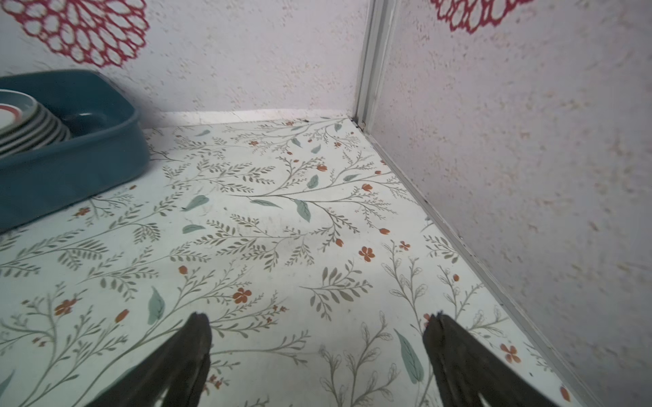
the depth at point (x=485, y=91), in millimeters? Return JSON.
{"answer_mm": 272}
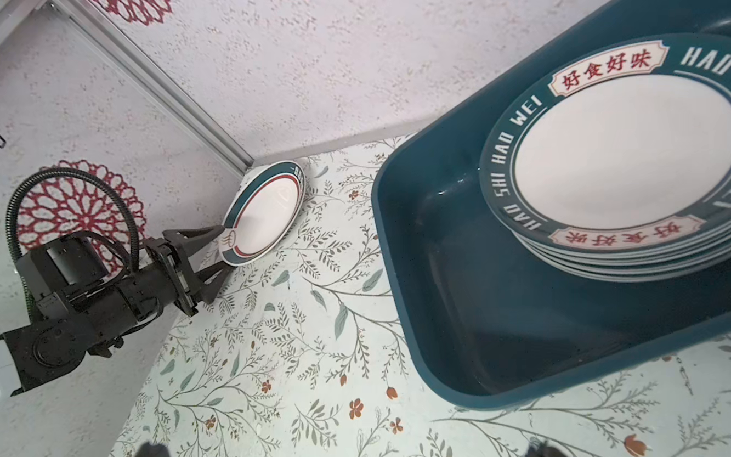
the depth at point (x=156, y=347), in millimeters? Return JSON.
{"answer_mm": 623}
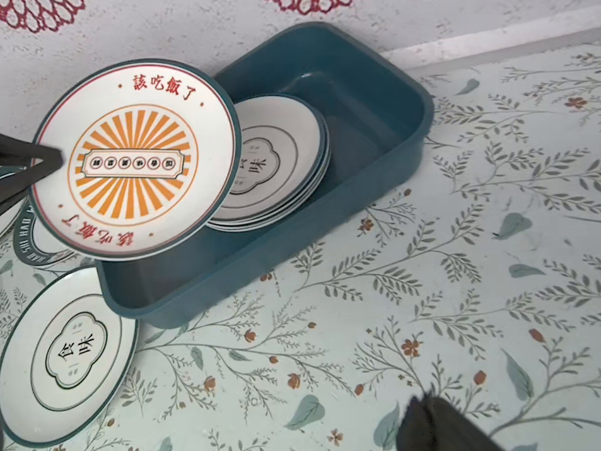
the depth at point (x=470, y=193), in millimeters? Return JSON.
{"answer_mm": 430}
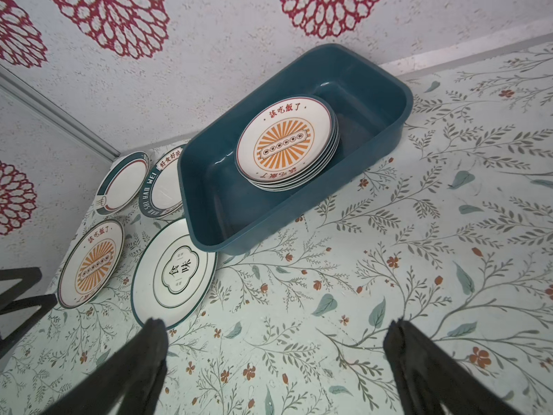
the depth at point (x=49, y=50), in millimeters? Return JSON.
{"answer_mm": 491}
